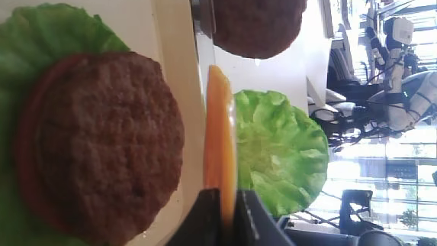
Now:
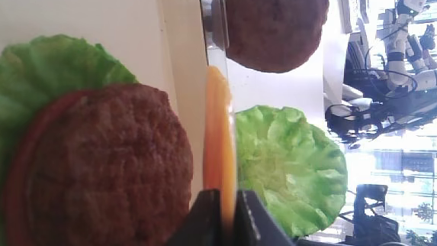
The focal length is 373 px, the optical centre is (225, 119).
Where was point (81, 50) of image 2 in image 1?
[81, 19]
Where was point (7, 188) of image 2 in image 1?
[16, 134]
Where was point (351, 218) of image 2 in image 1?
[337, 223]
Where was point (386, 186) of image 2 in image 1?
[371, 192]
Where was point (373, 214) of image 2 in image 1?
[358, 219]
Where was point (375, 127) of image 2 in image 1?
[358, 131]
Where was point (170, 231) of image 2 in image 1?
[163, 191]
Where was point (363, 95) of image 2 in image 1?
[346, 100]
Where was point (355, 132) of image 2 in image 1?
[339, 135]
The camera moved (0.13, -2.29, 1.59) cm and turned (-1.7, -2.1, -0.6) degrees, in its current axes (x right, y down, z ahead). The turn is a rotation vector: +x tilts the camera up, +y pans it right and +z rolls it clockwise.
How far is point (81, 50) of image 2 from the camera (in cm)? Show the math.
In image 1: (81, 19)
Lens distortion: small
Without the rotation = (81, 19) rotated by (1.7, 2.1, 0.6) degrees = (96, 7)
Shift in y = 7 - 50 = -43 px
Pixels from centre = 7 - 119 = -112 px
Depth = (focal length × move down - pixels from centre × move ahead) / shift = (373 × (-2.29) - (-112) × 1.59) / (-43) = (-854.17 - (-178.08)) / (-43) = -676.09 / (-43) = 15.7 cm
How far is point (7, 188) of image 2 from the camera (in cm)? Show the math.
In image 1: (16, 134)
Lens distortion: small
Without the rotation = (16, 134) rotated by (1.7, 2.1, 0.6) degrees = (34, 121)
Shift in y = 121 - 188 = -67 px
Pixels from centre = 121 - 119 = 2 px
Depth = (focal length × move down - pixels from centre × move ahead) / shift = (373 × (-2.29) - 2 × 1.59) / (-67) = (-854.17 - 3.18) / (-67) = -857.35 / (-67) = 12.8 cm
